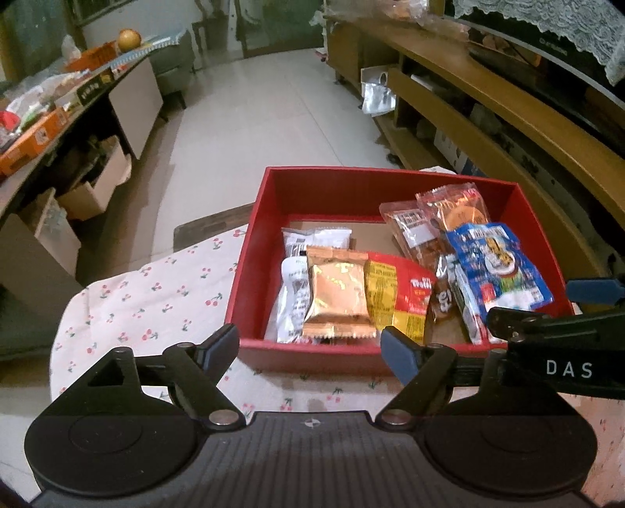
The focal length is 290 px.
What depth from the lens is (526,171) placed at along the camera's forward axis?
321 mm

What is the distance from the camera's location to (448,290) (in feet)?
0.807

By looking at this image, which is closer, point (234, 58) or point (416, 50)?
point (416, 50)

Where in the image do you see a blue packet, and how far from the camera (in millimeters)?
(496, 266), 194 millimeters

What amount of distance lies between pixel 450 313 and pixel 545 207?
223 millimetres

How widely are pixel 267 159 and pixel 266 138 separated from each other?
0.481ft

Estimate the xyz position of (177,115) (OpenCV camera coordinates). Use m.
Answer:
(-0.693, -0.766, 1.247)

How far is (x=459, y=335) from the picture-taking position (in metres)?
0.234

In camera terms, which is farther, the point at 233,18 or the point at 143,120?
the point at 233,18

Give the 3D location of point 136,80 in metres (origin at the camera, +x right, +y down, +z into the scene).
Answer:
(-0.674, -0.707, 0.804)

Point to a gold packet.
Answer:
[338,297]

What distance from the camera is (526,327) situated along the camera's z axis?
108mm

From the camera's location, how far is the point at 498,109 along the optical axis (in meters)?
0.303

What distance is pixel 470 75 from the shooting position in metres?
0.372

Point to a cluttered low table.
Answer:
[59,117]

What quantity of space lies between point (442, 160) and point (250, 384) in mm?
670

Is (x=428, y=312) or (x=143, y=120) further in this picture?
(x=143, y=120)

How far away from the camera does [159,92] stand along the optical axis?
1.084 metres

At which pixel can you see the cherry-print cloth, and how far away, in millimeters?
(156, 297), 279 millimeters

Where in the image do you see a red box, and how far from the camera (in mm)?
(254, 219), 240 mm

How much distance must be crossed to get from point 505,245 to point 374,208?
15.0 centimetres

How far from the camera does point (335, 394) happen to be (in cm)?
22.1
